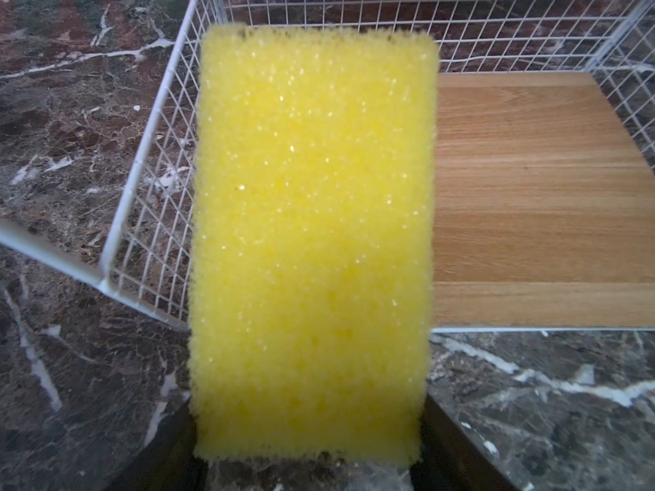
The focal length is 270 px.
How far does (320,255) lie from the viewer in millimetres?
67

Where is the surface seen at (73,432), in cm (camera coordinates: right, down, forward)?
(-13.1, 9.0, 13.4)

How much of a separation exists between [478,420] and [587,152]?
0.19 meters

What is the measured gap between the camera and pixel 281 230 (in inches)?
2.62

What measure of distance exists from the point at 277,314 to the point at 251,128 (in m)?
0.04

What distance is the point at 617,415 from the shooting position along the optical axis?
15.4 centimetres

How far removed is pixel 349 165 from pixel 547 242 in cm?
16.6

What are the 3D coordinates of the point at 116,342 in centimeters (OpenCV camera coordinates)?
(-12.3, 5.3, 15.2)

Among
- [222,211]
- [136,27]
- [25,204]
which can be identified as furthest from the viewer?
[136,27]

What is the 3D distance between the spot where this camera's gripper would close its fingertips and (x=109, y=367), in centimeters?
12.6

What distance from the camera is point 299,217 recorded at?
0.220 ft

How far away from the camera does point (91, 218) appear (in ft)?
0.60

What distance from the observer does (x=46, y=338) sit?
5.93 inches

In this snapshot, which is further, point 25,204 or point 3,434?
point 25,204

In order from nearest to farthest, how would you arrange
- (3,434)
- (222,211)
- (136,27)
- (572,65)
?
(222,211), (3,434), (572,65), (136,27)

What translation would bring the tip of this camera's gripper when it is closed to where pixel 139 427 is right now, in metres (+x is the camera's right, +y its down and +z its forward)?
(-0.090, 0.040, 0.041)

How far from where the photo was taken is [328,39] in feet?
0.23

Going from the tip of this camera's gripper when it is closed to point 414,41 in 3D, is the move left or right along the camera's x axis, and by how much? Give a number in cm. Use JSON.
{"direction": "right", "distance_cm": 2.9}

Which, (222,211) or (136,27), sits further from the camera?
(136,27)

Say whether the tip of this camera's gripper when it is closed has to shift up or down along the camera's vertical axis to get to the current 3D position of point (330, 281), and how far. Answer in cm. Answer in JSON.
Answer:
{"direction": "up", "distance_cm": 4.0}

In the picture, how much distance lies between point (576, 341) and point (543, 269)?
40mm

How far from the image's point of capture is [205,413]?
6.6cm

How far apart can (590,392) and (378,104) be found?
0.18 meters

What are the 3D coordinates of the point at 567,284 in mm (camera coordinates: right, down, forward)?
(134, 20, 166)

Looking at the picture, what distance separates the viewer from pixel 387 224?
7.0 centimetres

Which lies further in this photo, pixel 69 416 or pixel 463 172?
pixel 463 172

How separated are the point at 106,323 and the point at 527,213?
0.27 m
